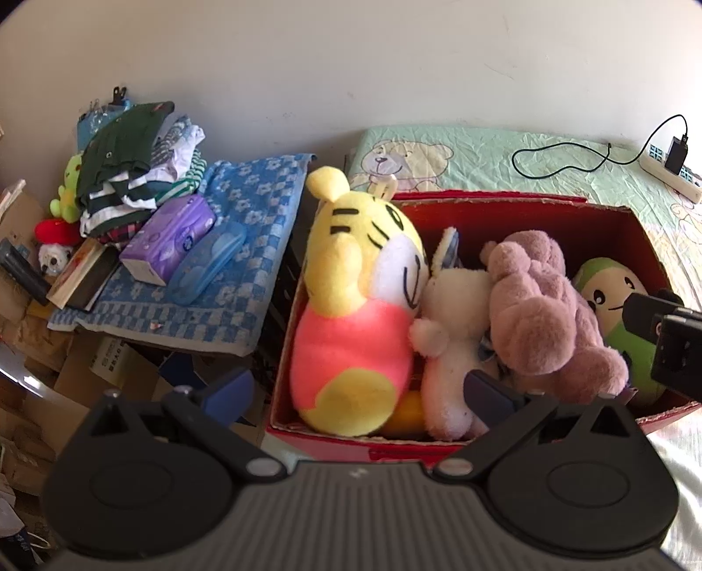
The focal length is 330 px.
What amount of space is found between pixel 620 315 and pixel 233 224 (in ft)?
1.603

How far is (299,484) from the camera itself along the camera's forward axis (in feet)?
0.177

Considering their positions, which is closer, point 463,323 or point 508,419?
point 508,419

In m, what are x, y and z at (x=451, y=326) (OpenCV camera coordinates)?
(0.057, 0.022, 0.203)

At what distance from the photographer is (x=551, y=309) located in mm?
133

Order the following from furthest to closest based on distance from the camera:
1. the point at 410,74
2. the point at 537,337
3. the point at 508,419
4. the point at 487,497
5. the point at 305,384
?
1. the point at 410,74
2. the point at 305,384
3. the point at 537,337
4. the point at 508,419
5. the point at 487,497

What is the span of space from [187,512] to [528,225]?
0.295m

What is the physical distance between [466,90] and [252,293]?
514 millimetres

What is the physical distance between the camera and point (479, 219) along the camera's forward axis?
0.260m

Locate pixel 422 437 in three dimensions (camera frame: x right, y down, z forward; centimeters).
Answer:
(3.9, 9.3, 19.3)

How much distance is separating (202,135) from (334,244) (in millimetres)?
609

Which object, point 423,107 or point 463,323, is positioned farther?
point 423,107

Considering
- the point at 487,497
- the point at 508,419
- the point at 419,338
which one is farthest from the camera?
the point at 419,338

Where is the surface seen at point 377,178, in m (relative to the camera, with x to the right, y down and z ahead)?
(0.024, -0.177, 0.488)

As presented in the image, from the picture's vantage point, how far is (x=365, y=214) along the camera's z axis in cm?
19.5

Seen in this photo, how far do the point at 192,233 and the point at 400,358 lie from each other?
1.402 feet

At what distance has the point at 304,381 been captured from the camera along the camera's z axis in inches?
6.61

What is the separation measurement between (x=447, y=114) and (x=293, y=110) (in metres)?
0.311

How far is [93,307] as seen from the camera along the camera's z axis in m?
0.448

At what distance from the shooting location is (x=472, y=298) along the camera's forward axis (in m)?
0.200

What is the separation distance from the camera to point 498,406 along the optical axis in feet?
0.330

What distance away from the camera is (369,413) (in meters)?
0.142

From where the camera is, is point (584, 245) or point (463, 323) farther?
point (584, 245)
